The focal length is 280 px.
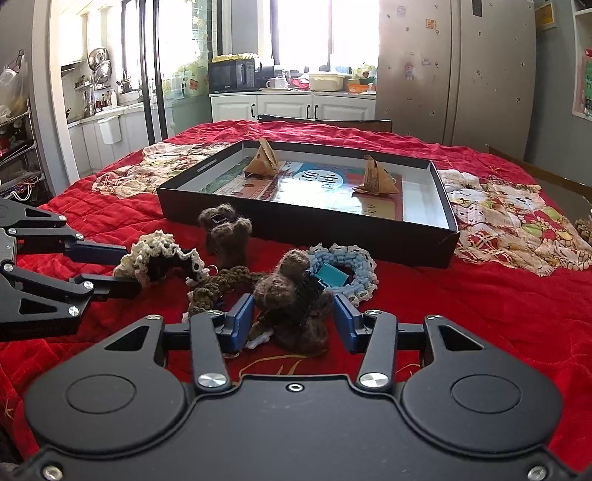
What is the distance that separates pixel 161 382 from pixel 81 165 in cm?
409.5

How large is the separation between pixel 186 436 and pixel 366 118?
1946 mm

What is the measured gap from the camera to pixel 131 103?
2744mm

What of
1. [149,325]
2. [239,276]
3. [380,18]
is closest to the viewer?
[149,325]

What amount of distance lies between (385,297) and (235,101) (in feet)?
7.175

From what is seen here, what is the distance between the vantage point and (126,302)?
193 mm

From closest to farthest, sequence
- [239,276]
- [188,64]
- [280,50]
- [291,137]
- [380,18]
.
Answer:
[239,276] → [291,137] → [380,18] → [188,64] → [280,50]

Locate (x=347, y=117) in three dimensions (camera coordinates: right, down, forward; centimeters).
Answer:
(36.8, -79.9, 177.5)

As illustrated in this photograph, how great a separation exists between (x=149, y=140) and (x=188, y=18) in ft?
3.814

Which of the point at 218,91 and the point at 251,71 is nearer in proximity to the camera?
the point at 251,71

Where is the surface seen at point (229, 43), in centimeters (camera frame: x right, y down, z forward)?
(-61.4, -178.4, 209.7)

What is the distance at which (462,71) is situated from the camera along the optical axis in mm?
1048

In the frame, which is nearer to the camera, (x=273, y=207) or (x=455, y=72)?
(x=273, y=207)

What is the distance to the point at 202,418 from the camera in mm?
43

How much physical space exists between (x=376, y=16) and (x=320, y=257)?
1.543 m

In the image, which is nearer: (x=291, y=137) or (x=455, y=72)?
(x=291, y=137)

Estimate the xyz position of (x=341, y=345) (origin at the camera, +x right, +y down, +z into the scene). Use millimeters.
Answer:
(29, 70, 161)

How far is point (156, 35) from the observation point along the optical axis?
55.32 inches

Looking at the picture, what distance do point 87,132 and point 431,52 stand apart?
381.3cm

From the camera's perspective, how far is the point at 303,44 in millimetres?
2016

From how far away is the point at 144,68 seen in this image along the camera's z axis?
1.471 metres

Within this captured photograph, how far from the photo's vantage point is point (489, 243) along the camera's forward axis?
25.4 cm

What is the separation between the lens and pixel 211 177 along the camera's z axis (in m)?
0.392
